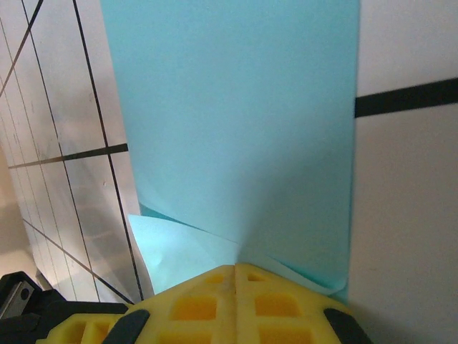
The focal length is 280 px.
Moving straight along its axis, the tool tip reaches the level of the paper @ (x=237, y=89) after 0.012m.
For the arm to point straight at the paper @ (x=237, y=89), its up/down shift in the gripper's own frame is 0.059m up.
